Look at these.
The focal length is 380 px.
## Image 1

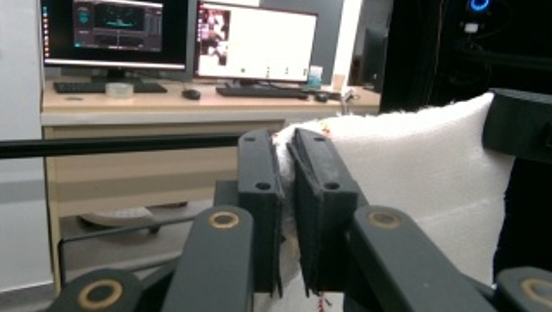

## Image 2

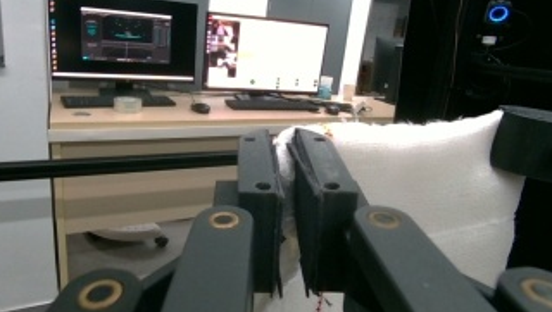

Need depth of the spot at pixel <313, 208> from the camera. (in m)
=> 0.08
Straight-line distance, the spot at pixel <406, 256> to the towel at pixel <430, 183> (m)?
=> 0.10
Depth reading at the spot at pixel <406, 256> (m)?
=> 0.06
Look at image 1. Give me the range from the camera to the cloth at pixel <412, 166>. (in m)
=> 0.15
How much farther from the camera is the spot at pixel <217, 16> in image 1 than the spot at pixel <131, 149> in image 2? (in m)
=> 0.43
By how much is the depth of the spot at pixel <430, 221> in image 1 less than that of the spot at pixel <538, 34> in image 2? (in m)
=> 1.20
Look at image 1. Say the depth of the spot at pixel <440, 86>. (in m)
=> 1.54
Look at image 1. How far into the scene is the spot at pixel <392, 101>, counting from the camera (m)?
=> 1.55
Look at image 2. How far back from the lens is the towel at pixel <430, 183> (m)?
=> 0.15
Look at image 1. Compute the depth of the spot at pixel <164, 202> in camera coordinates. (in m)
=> 1.52
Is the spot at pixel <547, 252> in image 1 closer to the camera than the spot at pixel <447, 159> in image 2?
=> No.
